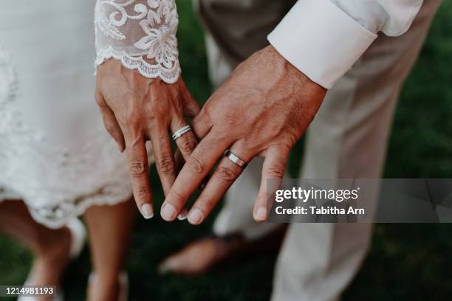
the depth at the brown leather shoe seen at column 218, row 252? 1.39 meters
